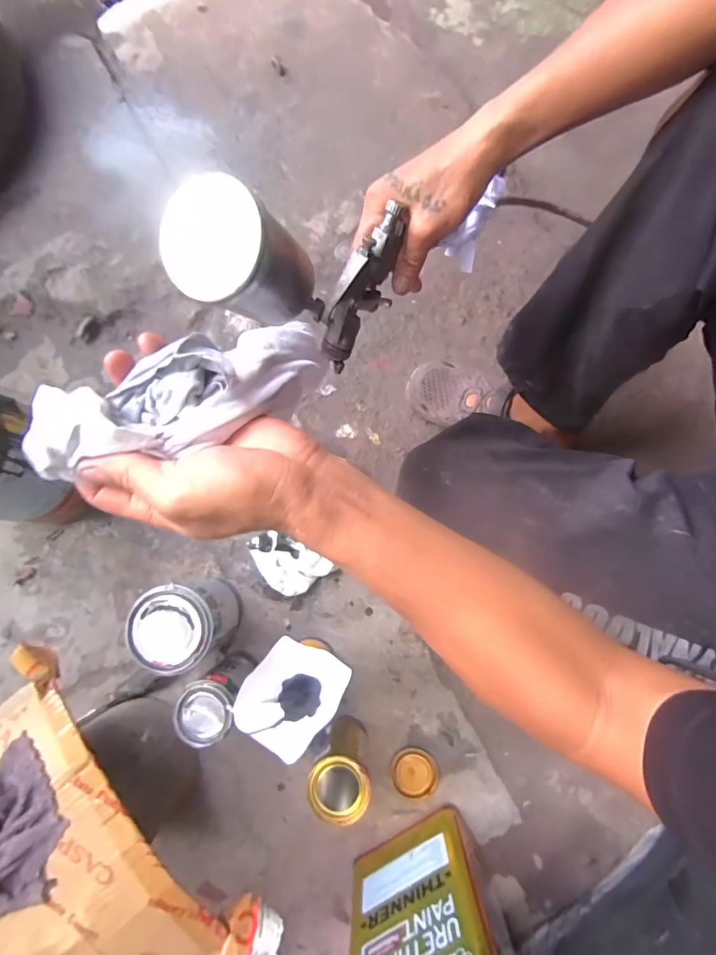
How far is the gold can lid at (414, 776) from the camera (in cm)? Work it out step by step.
Edge pixels: (413, 747), (413, 799)
Real size ≈ 7.4 cm
Size in pixels = 799 - 747 = 52 px
Focal length ≈ 430 px
Distance from the camera = focal length * real size / size in pixels = 430 * 7.4 / 52 = 61.2 cm
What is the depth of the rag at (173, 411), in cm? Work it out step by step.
Edge pixels: (22, 451), (320, 350)
Real size ≈ 18.8 cm
Size in pixels = sqrt((320 - 22)^2 + (451 - 350)^2) = 315 px
Distance from the camera = focal length * real size / size in pixels = 430 * 18.8 / 315 = 25.7 cm
